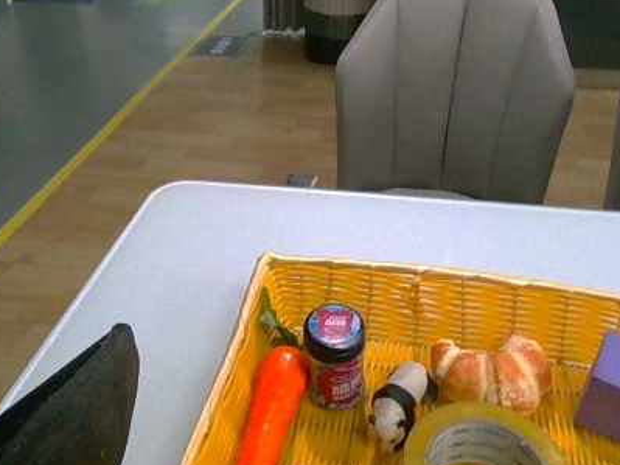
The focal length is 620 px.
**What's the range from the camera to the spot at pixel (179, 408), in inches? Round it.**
Roughly 21 inches from the viewpoint.

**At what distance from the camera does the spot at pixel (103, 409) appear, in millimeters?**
Roughly 87 millimeters.

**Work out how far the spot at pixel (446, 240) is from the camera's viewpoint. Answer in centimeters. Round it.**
75 centimeters or so.

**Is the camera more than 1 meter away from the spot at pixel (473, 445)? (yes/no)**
no

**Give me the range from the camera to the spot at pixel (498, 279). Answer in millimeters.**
That's 551 millimeters.

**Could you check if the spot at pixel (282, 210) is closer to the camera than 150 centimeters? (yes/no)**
yes

